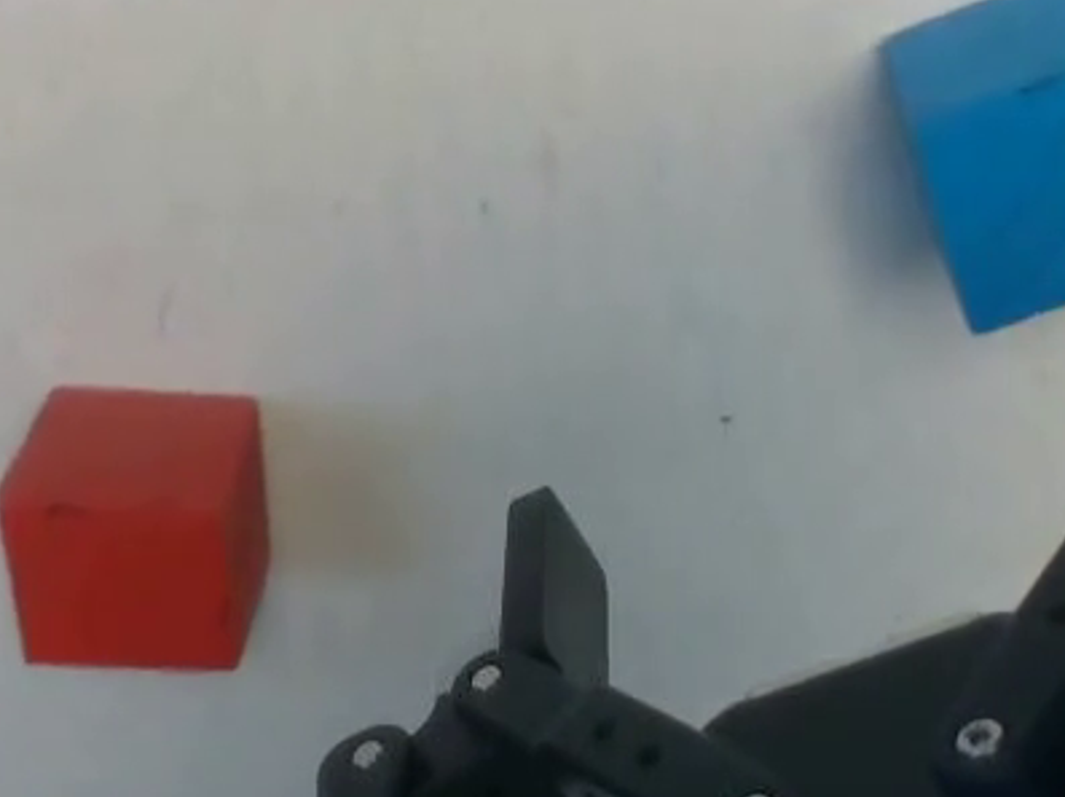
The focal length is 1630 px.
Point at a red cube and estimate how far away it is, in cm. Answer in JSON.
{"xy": [135, 516], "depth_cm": 36.6}
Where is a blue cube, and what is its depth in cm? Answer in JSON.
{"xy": [1036, 95], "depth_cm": 31.3}
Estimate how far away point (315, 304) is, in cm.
39.1
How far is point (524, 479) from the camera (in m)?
0.421
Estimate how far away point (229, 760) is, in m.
0.478
